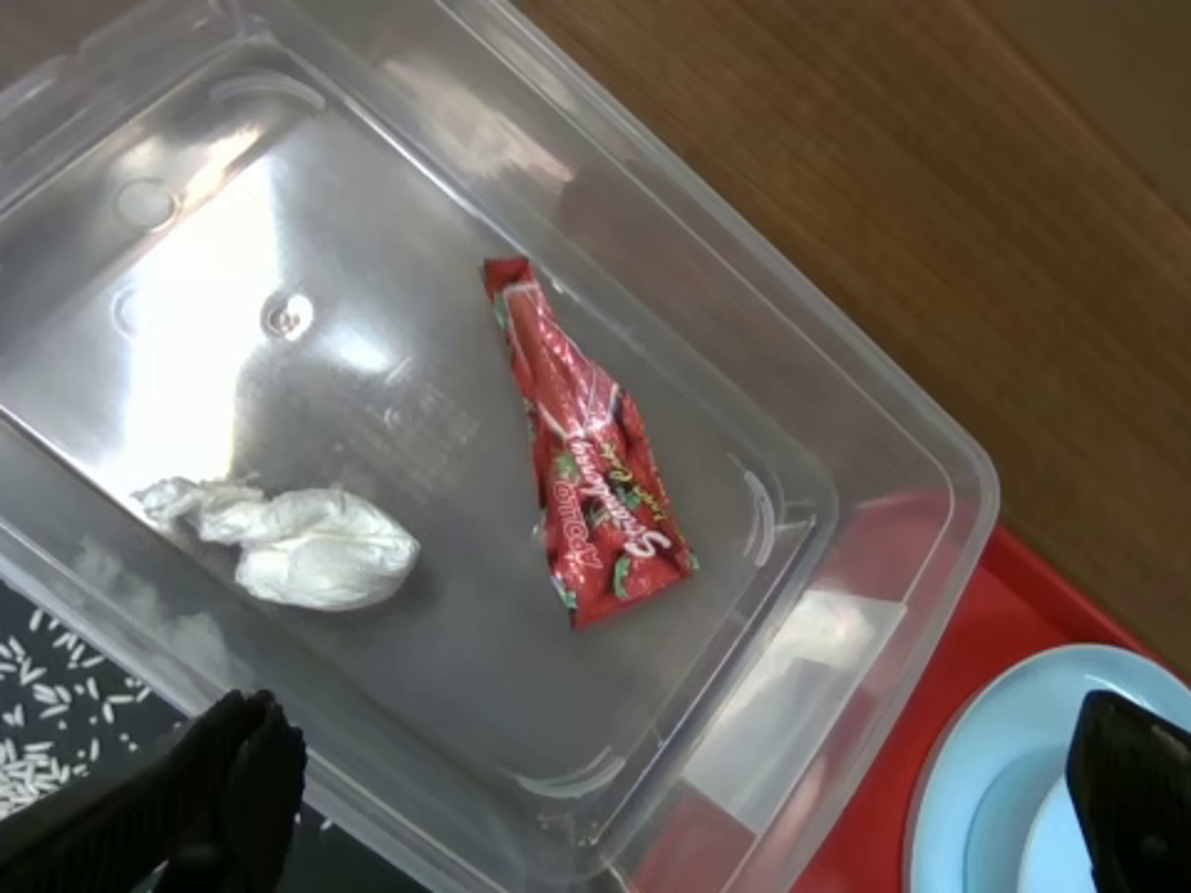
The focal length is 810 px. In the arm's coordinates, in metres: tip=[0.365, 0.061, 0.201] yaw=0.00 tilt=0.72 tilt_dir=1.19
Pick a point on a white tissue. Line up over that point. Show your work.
White tissue: at (328, 554)
Spot straight below the gripper: (501, 654)
Gap right in the picture ≈ -0.058 m
Gap up in the picture ≈ 0.032 m
Picture right, in the arm's axes = (cos(yaw), sin(yaw)) = (cos(0.00), sin(0.00)) = (1.000, 0.000)
Picture up, in the arm's axes = (-sin(yaw), cos(yaw)) = (0.000, 1.000)
Move = gap right × picture right + gap up × picture up = -0.058 × (1.000, 0.000) + 0.032 × (0.000, 1.000) = (-0.058, 0.032) m
Goal = tip + move = (0.365, 0.061) + (-0.058, 0.032) = (0.307, 0.093) m
Length of the move = √((-0.058)² + 0.032²) = 0.066 m
Lined up to begin with (within 0.02 m)? 0.066 ≥ 0.02, so no
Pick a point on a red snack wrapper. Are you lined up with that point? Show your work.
Red snack wrapper: at (621, 556)
Spot straight below the gripper: (501, 654)
Gap right in the picture ≈ 0.040 m
Gap up in the picture ≈ 0.036 m
Picture right, in the arm's axes = (cos(yaw), sin(yaw)) = (cos(0.00), sin(0.00)) = (1.000, 0.000)
Picture up, in the arm's axes = (-sin(yaw), cos(yaw)) = (0.000, 1.000)
Move = gap right × picture right + gap up × picture up = 0.040 × (1.000, 0.000) + 0.036 × (0.000, 1.000) = (0.040, 0.036) m
Goal = tip + move = (0.365, 0.061) + (0.040, 0.036) = (0.405, 0.097) m
Length of the move = √(0.040² + 0.036²) = 0.054 m
Lined up (within 0.02 m)? 0.054 ≥ 0.02, so no
